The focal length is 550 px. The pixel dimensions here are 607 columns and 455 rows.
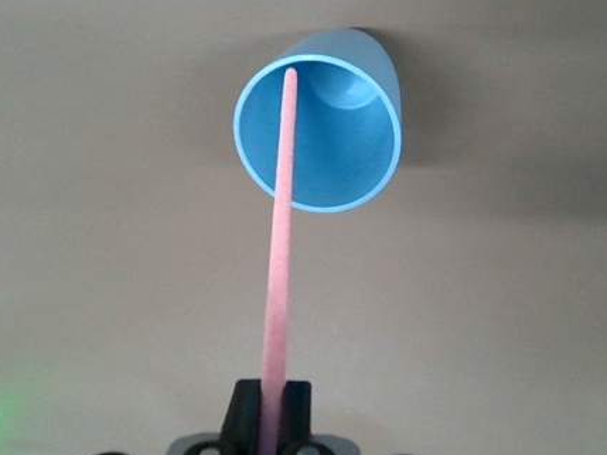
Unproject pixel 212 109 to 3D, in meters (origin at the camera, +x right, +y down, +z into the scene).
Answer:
(-0.061, -0.079, 0.367)

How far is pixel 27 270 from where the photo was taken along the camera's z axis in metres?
0.49

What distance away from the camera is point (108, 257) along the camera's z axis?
0.46 meters

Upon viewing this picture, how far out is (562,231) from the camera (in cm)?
36.3

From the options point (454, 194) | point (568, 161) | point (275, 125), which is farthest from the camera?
point (454, 194)

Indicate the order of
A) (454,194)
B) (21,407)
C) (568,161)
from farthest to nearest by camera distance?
(21,407) > (454,194) > (568,161)

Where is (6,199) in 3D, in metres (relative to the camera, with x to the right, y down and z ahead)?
(-0.244, -0.023, 0.450)

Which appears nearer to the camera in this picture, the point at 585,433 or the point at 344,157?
the point at 344,157

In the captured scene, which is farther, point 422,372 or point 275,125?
point 422,372

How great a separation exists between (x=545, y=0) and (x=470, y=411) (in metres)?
0.34

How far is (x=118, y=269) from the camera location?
1.528ft

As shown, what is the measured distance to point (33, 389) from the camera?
1.931 feet

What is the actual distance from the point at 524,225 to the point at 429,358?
0.14m

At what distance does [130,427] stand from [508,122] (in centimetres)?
49.0

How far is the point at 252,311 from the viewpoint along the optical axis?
1.512 feet

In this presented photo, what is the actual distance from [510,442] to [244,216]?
31.2 centimetres

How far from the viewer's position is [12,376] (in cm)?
58.4

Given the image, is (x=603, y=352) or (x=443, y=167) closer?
(x=443, y=167)

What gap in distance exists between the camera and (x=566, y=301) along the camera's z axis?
39.2cm

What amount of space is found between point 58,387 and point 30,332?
0.08 m

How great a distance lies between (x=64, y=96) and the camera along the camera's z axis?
0.39 metres

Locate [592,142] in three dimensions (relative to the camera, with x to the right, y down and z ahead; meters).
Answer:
(0.175, -0.052, 0.326)

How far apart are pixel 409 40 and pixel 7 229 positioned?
36.6 cm
